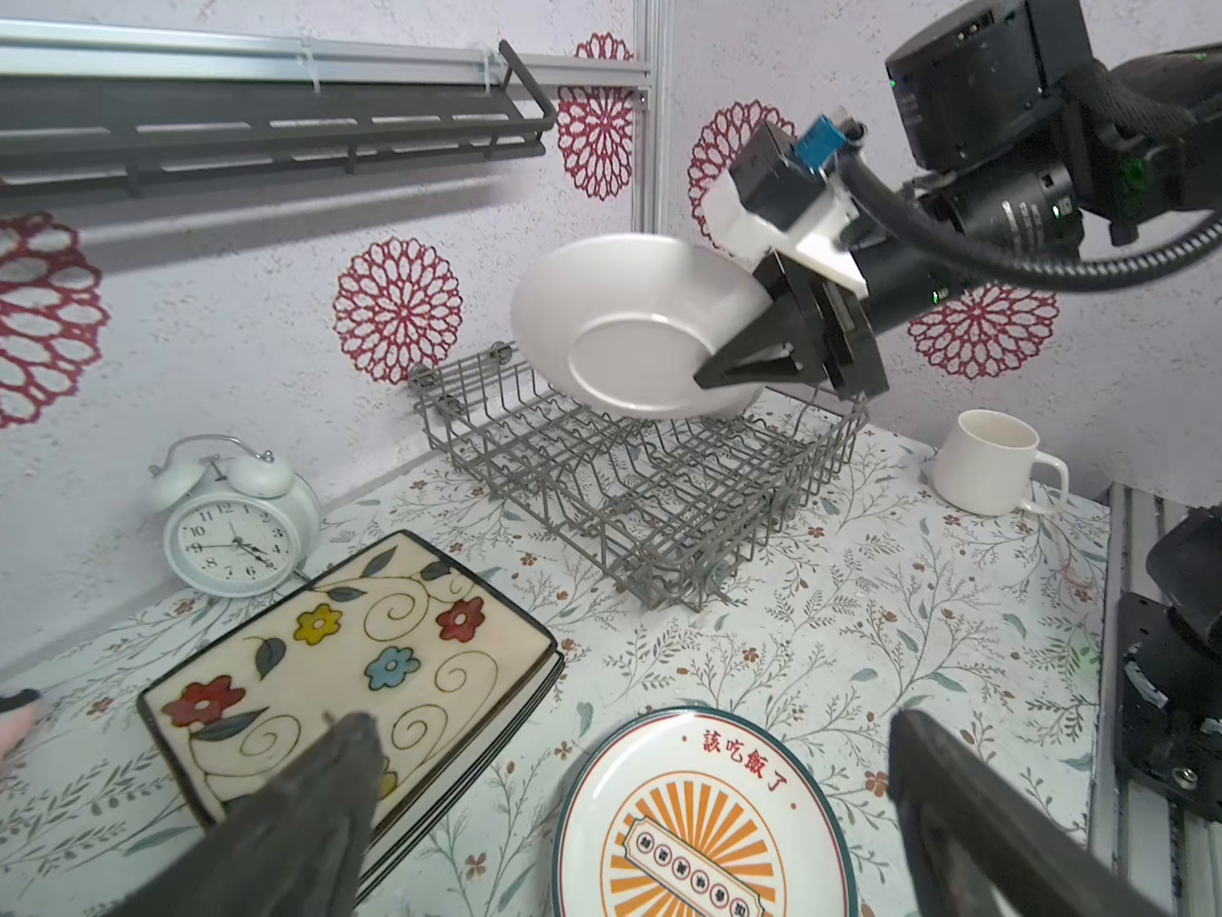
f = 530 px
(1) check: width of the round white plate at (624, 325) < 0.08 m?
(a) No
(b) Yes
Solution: a
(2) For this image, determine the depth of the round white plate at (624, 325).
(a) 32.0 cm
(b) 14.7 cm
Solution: a
